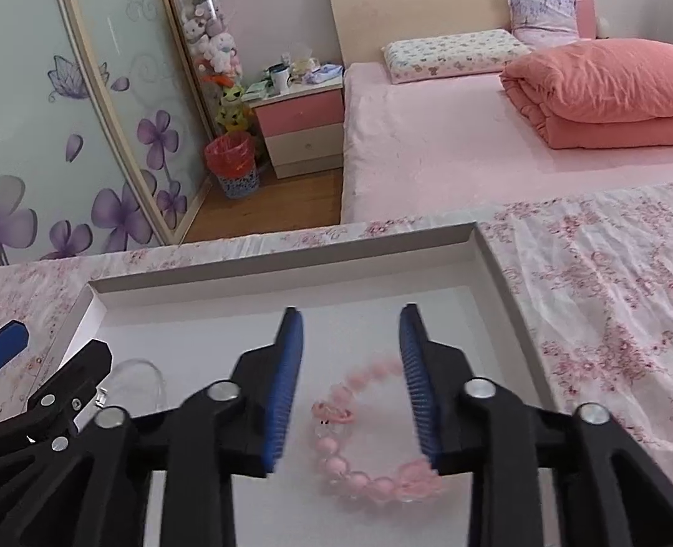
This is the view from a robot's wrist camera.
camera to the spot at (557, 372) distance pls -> 0.187 meters.
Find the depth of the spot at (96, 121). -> 1.194 meters.
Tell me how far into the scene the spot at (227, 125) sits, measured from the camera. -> 1.903 meters.
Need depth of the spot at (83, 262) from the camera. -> 0.388 meters.
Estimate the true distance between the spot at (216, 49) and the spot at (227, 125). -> 0.420 meters.
